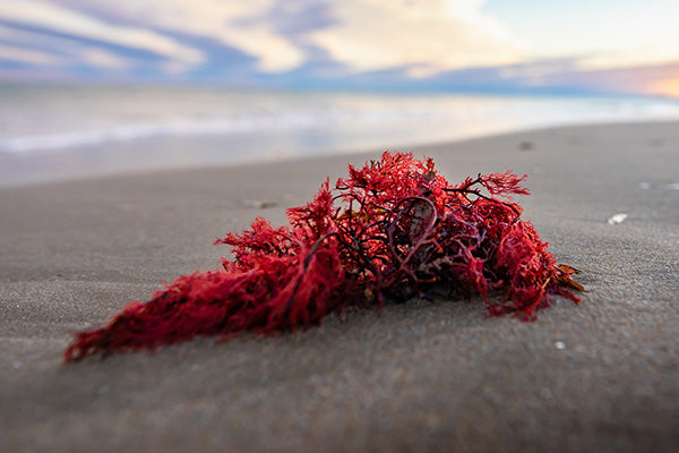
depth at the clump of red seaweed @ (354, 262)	0.26 m
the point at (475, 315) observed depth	0.25 m
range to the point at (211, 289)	0.24 m
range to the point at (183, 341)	0.23 m
